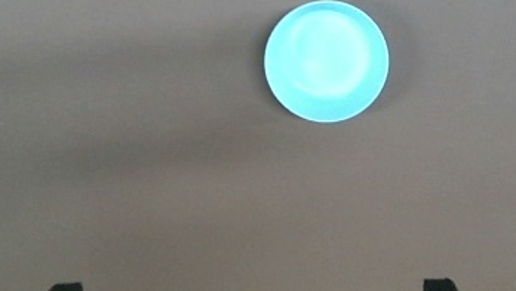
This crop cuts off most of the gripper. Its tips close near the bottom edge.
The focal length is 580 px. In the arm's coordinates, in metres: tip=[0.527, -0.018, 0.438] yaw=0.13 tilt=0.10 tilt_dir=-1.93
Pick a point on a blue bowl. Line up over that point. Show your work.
Blue bowl: pixel (326, 49)
Where the gripper would land: (298, 51)
Gap right in the picture ≈ 0.030 m
Gap up in the picture ≈ 0.002 m
Picture right, in the arm's axes = (cos(yaw), sin(yaw)) = (cos(0.13), sin(0.13)) = (0.992, 0.130)
Picture up, in the arm's axes = (-sin(yaw), cos(yaw)) = (-0.130, 0.992)
Move = gap right · picture right + gap up · picture up = 0.030 · (0.992, 0.130) + 0.002 · (-0.130, 0.992) = (0.029, 0.006) m
Goal = tip + move = (0.527, -0.018) + (0.029, 0.006) = (0.556, -0.012) m
Distance to move = √(0.029² + 0.006²) = 0.030 m
Lined up already (within 0.02 m)? 0.030 ≥ 0.02, so no
